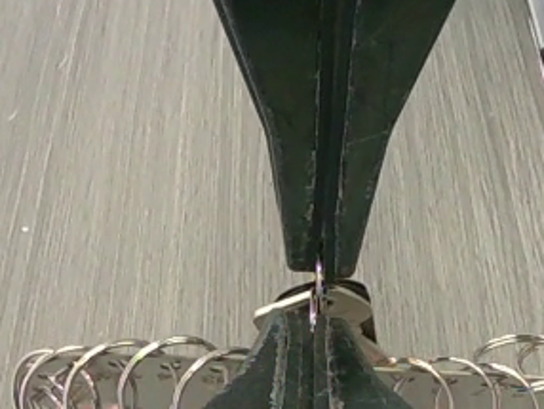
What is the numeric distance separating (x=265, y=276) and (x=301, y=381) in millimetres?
254

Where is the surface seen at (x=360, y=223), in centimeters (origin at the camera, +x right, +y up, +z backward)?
(1.7, -0.4, -13.8)

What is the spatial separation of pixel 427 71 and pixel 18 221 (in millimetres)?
241

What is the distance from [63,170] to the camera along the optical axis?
44.1 centimetres

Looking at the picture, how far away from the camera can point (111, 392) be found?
15.5cm

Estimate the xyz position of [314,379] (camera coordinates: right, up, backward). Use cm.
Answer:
(0.6, -2.5, -10.4)

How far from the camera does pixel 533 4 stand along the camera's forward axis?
0.410 metres

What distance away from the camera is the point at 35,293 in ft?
1.291

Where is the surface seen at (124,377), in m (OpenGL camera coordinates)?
(-0.030, -0.035, -0.153)

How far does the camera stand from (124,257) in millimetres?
389

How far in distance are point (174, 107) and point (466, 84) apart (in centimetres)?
16.9

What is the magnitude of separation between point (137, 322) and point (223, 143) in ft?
0.365

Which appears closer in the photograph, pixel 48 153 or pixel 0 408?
pixel 0 408

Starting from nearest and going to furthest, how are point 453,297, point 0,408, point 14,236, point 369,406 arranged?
point 369,406 < point 453,297 < point 0,408 < point 14,236

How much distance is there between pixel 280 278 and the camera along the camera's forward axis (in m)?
0.354

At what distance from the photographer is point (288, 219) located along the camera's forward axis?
0.454 ft

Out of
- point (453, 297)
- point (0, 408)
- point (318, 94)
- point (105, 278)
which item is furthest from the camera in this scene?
point (105, 278)

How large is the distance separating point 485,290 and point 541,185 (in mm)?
61

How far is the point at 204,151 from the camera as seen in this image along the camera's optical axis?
0.418 metres

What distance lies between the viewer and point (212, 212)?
0.390 m

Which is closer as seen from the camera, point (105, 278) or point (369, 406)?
point (369, 406)

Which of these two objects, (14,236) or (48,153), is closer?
(14,236)

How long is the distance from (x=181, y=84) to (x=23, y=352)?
17.9cm
